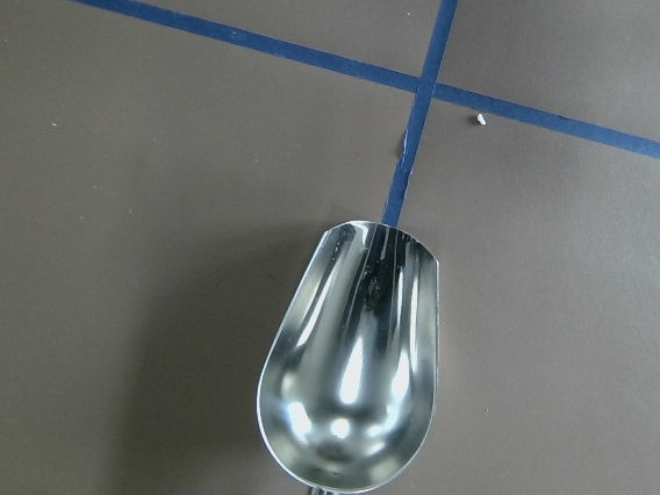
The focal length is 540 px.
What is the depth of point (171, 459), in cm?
33.1
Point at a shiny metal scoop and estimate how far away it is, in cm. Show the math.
Location: (346, 387)
Edges: (271, 350), (435, 366)
Size in the image = √((435 - 271)² + (366 - 350)²) = 165 px
True size ≈ 9.6 cm
Depth = focal length × true size / size in the image = 540 × 9.6 / 165 = 31.4 cm
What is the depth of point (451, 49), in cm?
33.8
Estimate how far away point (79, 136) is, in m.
0.331
